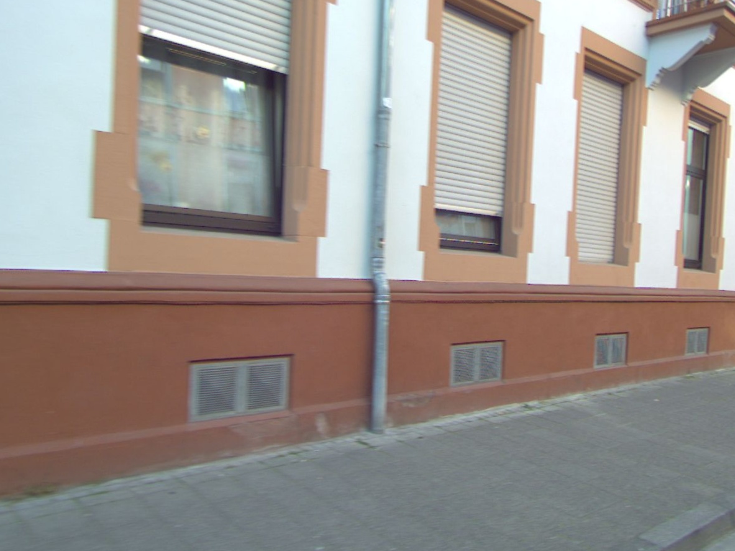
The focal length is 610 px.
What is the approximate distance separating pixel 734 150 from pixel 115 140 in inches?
401

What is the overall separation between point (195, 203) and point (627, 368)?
19.9 feet

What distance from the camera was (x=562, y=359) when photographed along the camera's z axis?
7068 mm

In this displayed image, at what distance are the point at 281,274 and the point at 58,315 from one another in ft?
5.23

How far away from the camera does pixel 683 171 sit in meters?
9.93

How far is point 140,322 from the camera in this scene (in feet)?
12.2

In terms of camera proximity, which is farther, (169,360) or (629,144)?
(629,144)

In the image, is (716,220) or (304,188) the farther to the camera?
(716,220)

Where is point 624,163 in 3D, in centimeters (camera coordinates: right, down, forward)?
(330, -139, 811)

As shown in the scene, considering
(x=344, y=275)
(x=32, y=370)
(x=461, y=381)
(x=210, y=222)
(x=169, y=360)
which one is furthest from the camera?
(x=461, y=381)

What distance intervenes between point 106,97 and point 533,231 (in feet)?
14.9

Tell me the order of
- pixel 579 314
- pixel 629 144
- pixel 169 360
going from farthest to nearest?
pixel 629 144 > pixel 579 314 > pixel 169 360

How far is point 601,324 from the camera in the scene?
766 cm

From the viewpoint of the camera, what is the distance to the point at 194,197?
15.1ft

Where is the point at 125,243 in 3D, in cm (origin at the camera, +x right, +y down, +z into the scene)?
(-150, -19, 372)

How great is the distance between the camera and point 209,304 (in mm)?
4016

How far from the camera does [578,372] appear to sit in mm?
7235

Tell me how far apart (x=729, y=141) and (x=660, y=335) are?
3.74 m

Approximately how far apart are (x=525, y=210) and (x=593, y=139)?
2070 mm

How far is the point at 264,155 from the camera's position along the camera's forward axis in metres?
4.73

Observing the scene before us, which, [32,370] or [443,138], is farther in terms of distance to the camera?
[443,138]

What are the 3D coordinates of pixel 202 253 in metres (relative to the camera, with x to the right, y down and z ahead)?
(-1.12, -0.14, 4.07)

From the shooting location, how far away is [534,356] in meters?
6.66
